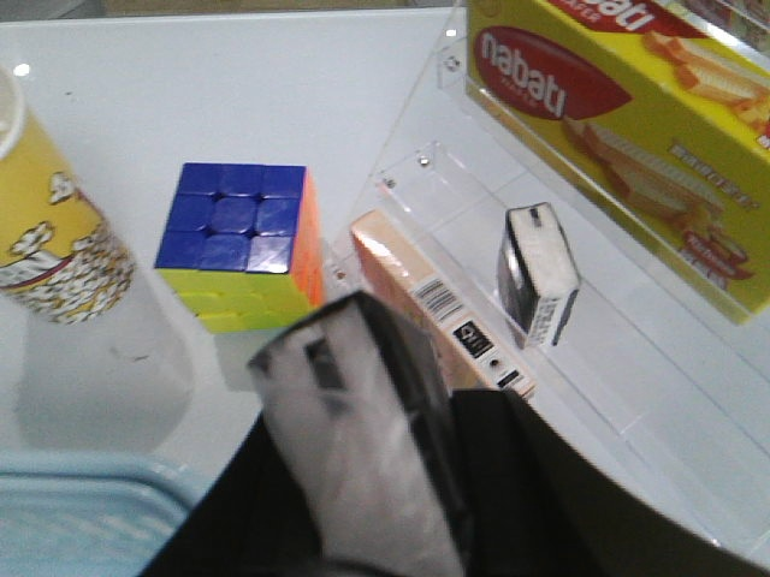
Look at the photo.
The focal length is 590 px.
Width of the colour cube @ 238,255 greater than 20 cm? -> No.
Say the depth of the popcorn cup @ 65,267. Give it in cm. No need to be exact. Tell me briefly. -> The depth of the popcorn cup @ 65,267 is 40 cm.
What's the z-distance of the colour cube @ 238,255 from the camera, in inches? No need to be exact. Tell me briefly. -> The camera sees the colour cube @ 238,255 at a depth of 15 in.
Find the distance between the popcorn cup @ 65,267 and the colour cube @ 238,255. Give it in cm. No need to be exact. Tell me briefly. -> The Euclidean distance from the popcorn cup @ 65,267 to the colour cube @ 238,255 measures 12 cm.
